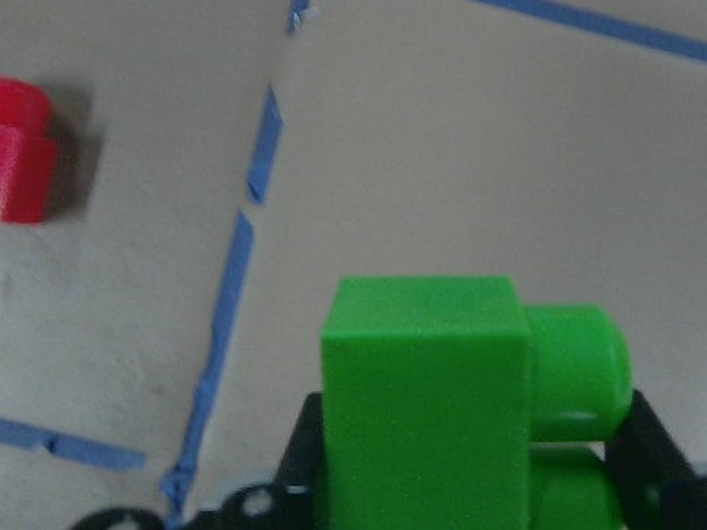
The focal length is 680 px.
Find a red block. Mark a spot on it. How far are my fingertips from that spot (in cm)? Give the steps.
Where the fingertips would meet: at (471, 425), depth ≈ 16.0 cm
Red block: at (3, 157), depth ≈ 27.0 cm
Ahead = object depth − fingertip depth = 27.0 − 16.0 = 11.0 cm
Right of the fingertips ≈ -17.8 cm
Down from the fingertips ≈ -6.7 cm
Straight-line distance = √(ahead² + right² + down²) = √(11.0² + (-17.8)² + (-6.7)²) = 22.0 cm
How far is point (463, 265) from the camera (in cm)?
31.1
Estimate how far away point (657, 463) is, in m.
0.121
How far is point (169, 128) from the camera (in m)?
0.307
